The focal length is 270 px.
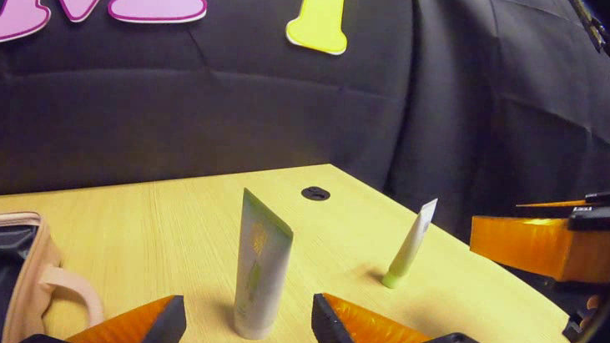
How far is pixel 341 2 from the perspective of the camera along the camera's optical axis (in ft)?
1.514

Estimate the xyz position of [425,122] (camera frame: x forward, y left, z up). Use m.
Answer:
(0.681, -0.339, 0.152)

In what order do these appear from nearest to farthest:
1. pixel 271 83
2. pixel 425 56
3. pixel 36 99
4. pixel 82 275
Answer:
pixel 82 275 → pixel 36 99 → pixel 271 83 → pixel 425 56

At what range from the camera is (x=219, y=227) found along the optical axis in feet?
1.169

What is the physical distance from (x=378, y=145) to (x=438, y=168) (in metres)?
0.186

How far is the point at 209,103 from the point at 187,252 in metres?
0.281

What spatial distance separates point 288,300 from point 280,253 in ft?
0.472

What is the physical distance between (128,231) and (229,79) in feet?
1.049

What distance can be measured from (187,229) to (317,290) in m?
0.200

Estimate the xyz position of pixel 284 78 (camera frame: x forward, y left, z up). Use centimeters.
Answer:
(47.5, 3.1, 19.9)

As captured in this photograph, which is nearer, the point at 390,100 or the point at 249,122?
the point at 249,122

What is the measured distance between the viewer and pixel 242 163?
0.525 meters

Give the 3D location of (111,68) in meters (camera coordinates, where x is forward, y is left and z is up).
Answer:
(0.292, 0.276, 0.182)

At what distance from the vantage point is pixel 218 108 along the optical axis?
1.429 ft

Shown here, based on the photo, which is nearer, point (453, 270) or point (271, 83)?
point (453, 270)

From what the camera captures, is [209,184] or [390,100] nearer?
[209,184]

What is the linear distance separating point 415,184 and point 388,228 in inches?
14.55

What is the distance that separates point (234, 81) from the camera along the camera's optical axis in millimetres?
423

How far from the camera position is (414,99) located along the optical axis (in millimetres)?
691

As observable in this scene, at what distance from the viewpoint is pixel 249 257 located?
159mm

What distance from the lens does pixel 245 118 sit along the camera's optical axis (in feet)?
1.562

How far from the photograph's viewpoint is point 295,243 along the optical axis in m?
0.351

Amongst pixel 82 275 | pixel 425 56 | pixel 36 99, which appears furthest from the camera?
pixel 425 56
